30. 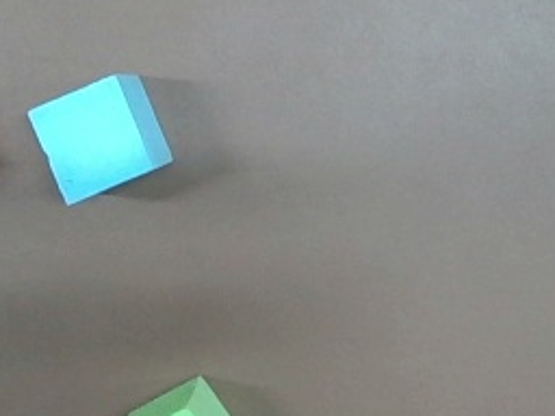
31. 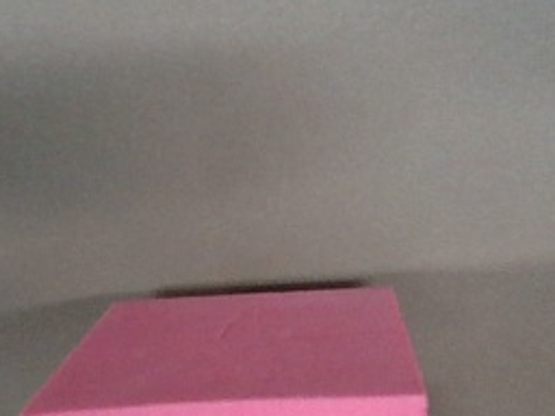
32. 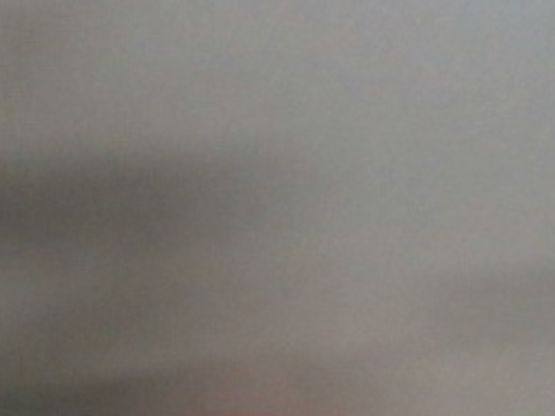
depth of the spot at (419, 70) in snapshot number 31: 170 mm
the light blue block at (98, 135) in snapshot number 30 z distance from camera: 497 mm
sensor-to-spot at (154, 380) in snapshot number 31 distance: 127 mm
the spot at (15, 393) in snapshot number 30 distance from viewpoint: 590 mm
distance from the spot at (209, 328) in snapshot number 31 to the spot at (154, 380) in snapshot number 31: 26 mm
